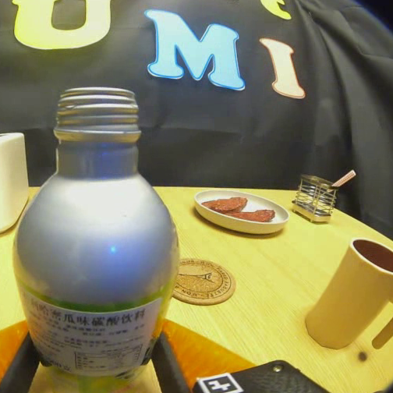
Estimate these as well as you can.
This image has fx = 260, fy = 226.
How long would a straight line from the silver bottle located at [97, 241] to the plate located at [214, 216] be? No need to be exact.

Just about 0.40 m.

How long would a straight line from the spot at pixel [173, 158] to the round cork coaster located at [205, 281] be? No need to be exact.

Just about 0.55 m.

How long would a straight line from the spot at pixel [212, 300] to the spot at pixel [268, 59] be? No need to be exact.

Just about 0.99 m.

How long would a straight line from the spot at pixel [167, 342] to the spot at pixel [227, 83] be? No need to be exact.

Just about 0.88 m.

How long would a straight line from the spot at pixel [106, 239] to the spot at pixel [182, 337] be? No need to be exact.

Just about 0.08 m.

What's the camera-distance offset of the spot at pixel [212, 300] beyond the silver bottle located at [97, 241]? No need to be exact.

by 0.19 m

